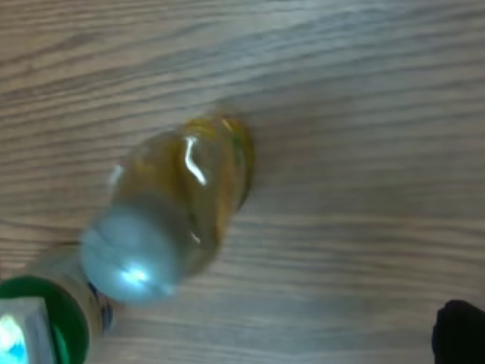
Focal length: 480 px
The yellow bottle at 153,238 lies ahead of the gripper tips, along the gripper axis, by 0.04 metres.
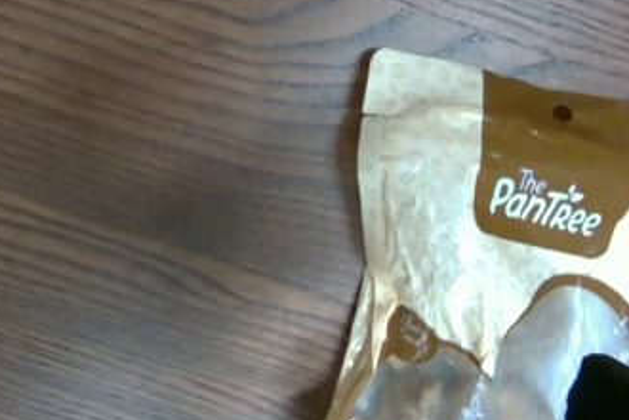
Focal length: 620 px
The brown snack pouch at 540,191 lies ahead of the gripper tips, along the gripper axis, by 0.13 metres.
